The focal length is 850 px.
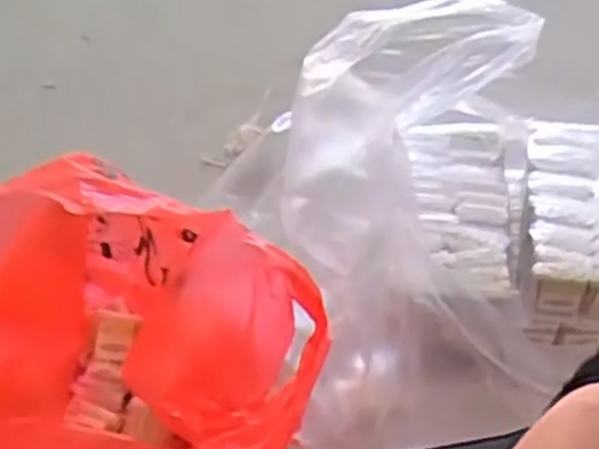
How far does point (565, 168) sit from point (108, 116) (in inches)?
28.44

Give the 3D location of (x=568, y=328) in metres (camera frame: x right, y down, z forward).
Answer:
(0.276, 0.106, 0.861)

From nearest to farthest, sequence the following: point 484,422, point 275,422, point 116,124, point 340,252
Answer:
point 275,422
point 340,252
point 484,422
point 116,124

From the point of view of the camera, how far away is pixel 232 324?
2.795 ft

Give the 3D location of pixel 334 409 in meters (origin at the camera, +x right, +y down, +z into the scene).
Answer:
(0.040, 0.210, 0.955)

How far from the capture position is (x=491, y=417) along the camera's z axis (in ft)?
2.917

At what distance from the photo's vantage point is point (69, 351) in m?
0.956

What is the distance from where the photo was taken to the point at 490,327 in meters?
0.797

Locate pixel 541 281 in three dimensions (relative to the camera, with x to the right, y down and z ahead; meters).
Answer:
(0.231, 0.054, 0.804)

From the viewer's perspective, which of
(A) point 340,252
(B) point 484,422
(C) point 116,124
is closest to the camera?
(A) point 340,252

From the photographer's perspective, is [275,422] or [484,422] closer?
[275,422]

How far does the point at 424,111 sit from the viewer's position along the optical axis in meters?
0.753

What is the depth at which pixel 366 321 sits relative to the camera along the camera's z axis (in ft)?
2.793

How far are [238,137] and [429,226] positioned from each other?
445mm

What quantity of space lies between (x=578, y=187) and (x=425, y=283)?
0.199 metres

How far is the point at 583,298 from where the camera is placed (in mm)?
810

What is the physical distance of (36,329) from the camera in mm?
907

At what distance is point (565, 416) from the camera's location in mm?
254

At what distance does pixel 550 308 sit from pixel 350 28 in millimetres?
349

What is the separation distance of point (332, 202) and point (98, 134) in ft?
1.904

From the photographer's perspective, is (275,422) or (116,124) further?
(116,124)

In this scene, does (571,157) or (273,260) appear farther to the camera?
(571,157)

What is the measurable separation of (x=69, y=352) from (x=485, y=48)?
0.555 metres
